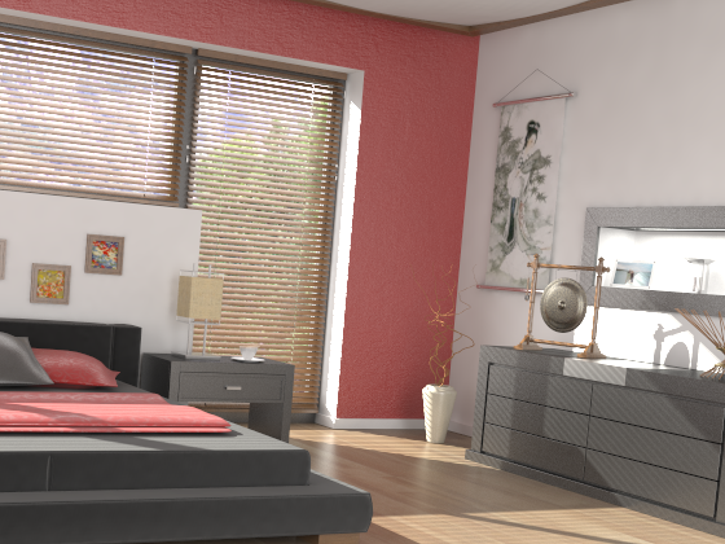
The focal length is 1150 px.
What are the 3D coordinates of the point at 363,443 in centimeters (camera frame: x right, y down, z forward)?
(0, 94, 628)

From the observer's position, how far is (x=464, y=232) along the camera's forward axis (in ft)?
23.6

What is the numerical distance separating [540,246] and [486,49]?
137 cm

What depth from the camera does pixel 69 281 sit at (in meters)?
5.79

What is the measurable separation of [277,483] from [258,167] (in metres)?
3.15

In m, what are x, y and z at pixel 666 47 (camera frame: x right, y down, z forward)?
(1.49, -1.10, 5.89)

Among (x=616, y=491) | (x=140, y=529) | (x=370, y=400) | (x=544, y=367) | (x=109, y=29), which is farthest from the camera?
(x=370, y=400)

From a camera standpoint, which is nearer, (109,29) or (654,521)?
(654,521)

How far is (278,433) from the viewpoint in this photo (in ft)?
19.7

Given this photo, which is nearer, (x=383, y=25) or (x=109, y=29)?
(x=109, y=29)

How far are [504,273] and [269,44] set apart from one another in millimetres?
1881

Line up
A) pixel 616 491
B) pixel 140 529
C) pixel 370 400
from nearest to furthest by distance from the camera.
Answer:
pixel 140 529, pixel 616 491, pixel 370 400

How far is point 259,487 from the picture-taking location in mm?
3812

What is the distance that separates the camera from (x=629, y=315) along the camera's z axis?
234 inches

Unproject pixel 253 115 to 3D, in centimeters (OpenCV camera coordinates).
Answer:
(-63, -89, 660)

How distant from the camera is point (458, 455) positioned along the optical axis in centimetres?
617

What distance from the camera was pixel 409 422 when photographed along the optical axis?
704cm

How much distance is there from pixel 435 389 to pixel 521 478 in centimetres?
104

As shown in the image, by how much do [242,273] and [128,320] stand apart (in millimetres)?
871

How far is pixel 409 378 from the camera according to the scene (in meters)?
7.05

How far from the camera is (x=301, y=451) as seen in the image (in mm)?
3926

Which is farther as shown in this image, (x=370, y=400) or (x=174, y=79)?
(x=370, y=400)

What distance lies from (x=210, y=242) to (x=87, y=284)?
934 millimetres
